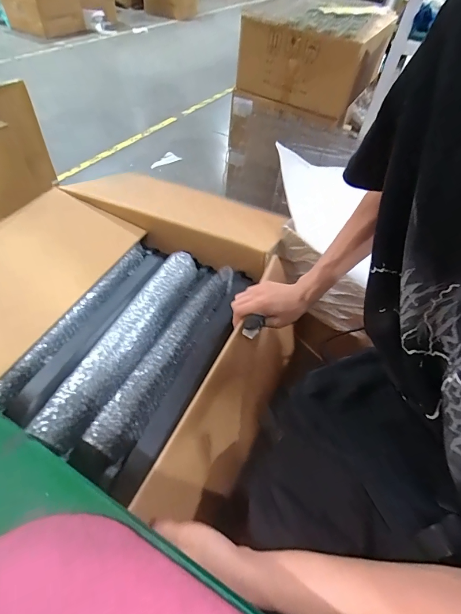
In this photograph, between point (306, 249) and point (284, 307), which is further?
point (306, 249)

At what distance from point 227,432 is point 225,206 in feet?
2.040

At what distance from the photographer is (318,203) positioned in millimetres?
859

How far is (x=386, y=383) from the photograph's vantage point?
390 millimetres

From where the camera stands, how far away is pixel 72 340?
59.5 centimetres

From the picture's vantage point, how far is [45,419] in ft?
1.559

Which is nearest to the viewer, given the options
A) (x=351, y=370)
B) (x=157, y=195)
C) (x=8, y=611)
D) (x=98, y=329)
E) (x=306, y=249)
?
(x=8, y=611)

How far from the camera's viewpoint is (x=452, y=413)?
0.852 feet

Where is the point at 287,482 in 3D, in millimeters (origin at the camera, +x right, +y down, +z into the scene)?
(66, 202, 376)

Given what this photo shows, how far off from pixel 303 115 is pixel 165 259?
39.03 inches

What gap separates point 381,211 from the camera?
12.29 inches

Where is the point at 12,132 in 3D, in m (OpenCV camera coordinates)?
(-0.799, -0.640, 1.195)

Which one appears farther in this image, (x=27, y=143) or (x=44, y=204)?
(x=27, y=143)

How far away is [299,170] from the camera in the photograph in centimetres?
82.3

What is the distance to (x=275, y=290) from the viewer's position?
1.787 ft

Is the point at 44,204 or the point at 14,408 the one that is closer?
the point at 14,408

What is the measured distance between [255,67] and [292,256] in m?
0.998

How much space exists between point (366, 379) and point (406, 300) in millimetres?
152

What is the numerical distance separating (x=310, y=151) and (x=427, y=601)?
135.8 cm

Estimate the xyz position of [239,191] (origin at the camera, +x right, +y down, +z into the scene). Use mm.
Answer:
(42, -548, 1550)

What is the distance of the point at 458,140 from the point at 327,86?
1.249 metres

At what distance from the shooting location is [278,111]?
134.1 cm

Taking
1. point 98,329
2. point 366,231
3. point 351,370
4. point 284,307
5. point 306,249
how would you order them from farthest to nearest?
point 306,249
point 98,329
point 284,307
point 366,231
point 351,370
